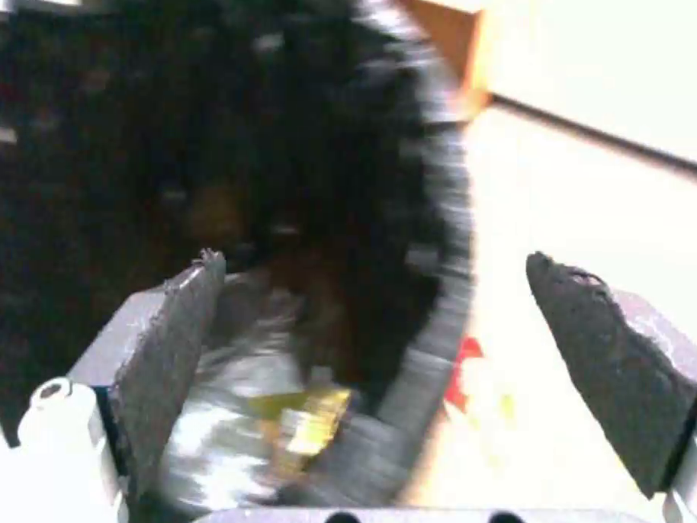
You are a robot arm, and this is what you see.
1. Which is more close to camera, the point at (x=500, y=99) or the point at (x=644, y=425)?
point at (x=644, y=425)
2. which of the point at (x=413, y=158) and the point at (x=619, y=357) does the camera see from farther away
point at (x=413, y=158)
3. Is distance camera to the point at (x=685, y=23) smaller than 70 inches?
Yep
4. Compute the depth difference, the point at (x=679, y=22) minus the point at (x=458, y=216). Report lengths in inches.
36.2
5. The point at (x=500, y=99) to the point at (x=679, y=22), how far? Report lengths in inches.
19.5
